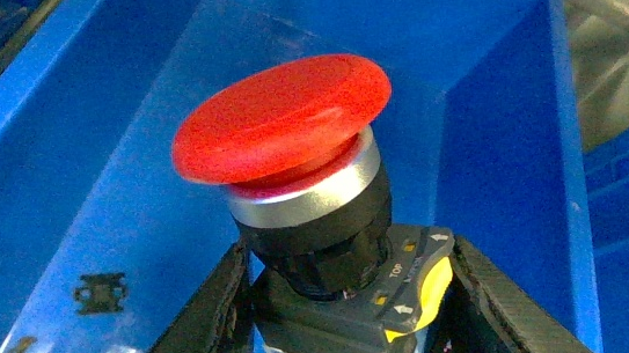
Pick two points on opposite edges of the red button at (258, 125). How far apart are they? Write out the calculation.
Physical size ≈ 3.8 cm
Edges: (171, 155), (390, 82)
Size in pixels = sqrt((390 - 171)^2 + (155 - 82)^2) = 231 px
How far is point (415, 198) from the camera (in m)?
0.497
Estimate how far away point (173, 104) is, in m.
0.452
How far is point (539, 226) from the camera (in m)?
0.345
